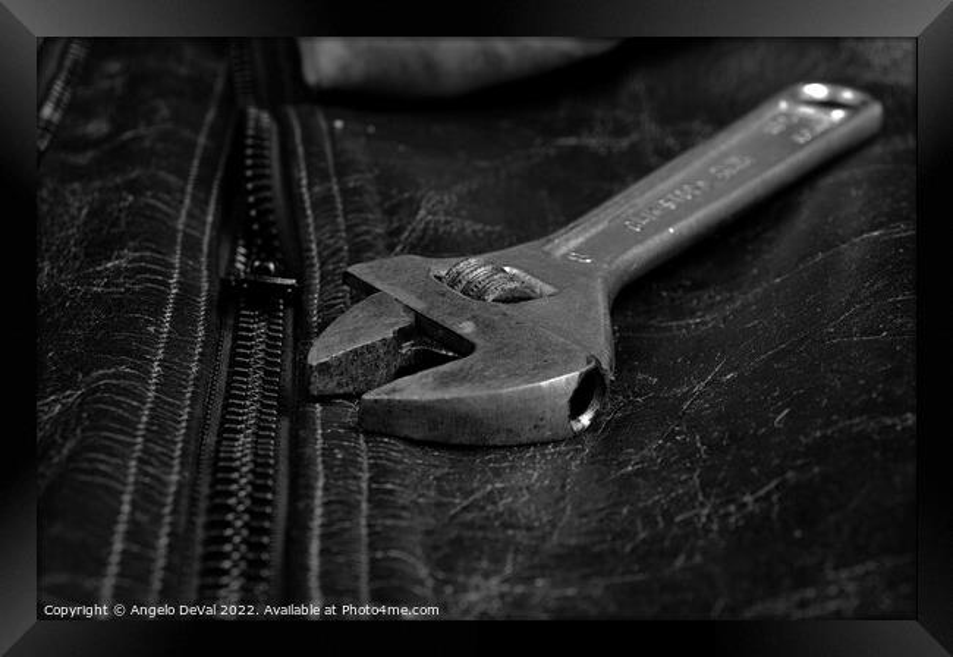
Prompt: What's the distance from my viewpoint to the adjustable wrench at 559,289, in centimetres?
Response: About 29.9 centimetres

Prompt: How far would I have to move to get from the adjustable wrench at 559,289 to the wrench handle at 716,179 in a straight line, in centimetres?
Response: About 5.5 centimetres

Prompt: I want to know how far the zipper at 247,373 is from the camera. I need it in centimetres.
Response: About 29.0 centimetres

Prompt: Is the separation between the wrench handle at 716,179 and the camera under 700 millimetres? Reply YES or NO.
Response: YES

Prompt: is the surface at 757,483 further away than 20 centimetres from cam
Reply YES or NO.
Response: YES

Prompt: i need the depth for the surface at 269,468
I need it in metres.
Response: About 0.270 metres

